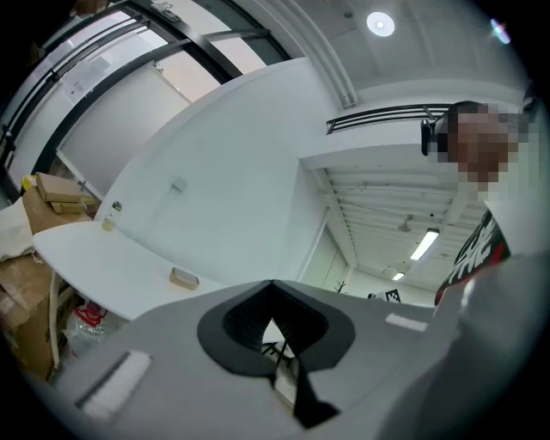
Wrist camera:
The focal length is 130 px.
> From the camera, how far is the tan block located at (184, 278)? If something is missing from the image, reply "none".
1.9 feet
